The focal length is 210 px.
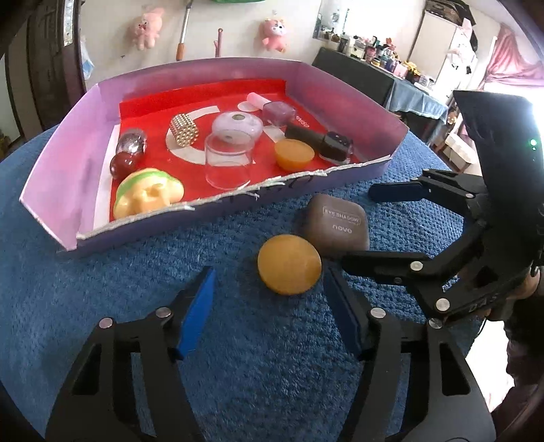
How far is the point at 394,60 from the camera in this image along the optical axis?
1140 millimetres

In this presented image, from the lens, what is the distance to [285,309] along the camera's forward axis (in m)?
0.12

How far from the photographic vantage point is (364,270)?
0.12 meters

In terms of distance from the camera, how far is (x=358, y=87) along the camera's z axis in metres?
1.01

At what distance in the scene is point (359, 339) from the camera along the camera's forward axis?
0.06 metres

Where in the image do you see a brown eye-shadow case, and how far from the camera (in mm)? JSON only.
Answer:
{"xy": [335, 224], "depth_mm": 137}

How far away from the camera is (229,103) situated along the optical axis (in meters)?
0.26

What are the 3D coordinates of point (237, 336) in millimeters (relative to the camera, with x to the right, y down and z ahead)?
(-18, 66, 102)

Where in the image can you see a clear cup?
(228, 163)

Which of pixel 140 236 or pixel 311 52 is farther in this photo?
pixel 311 52

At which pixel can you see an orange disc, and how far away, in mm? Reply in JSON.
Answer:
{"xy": [289, 264], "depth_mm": 116}

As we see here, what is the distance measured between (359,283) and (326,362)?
6.0cm

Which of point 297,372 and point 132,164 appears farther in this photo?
point 132,164

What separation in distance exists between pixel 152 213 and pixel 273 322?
8.8 cm

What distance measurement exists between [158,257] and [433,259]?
0.16m

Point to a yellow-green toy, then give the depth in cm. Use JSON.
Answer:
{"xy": [146, 197], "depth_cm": 10.1}

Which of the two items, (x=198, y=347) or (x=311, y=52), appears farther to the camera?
(x=311, y=52)

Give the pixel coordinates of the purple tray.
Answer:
[68, 163]

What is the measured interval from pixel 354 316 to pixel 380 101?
124.1cm

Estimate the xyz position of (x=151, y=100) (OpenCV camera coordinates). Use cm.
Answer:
(-15.7, -15.4, 21.3)

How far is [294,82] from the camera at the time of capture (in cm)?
29.2

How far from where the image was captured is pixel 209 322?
104 mm
